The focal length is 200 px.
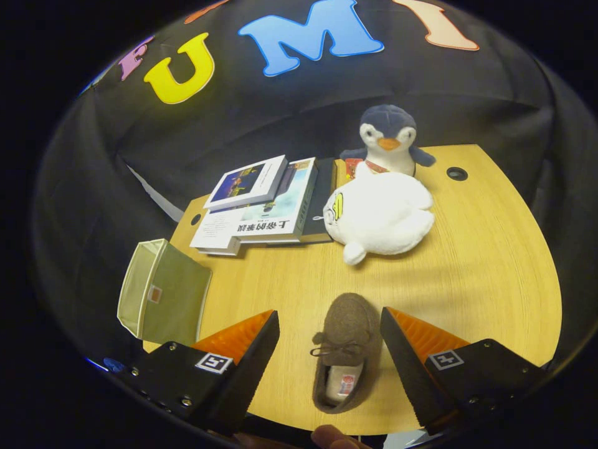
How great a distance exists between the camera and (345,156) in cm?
38.7

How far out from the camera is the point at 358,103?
450 millimetres

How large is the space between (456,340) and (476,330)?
24.8 cm

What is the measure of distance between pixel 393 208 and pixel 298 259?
0.23 m

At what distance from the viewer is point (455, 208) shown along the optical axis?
331 millimetres

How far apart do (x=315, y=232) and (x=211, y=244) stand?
25.9 cm

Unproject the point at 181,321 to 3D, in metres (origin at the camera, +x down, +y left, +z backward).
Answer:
(0.251, 0.290, -0.372)

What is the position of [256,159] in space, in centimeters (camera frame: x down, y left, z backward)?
(-27.0, 16.1, -71.1)

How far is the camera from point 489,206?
29.2cm

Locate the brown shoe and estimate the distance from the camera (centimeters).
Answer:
(344, 355), 20.8 centimeters

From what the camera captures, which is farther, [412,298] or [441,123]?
[441,123]

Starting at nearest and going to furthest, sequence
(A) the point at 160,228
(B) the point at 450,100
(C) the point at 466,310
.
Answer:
(C) the point at 466,310 < (B) the point at 450,100 < (A) the point at 160,228

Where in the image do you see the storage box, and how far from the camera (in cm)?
(162, 293), 35.0 cm

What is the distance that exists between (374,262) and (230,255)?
0.36m

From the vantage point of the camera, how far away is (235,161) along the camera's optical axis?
2.417 ft

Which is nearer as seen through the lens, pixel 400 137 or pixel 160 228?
pixel 400 137

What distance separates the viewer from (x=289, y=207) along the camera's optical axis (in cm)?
42.3

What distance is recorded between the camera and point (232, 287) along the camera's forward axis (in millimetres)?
449

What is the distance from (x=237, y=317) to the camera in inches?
15.41
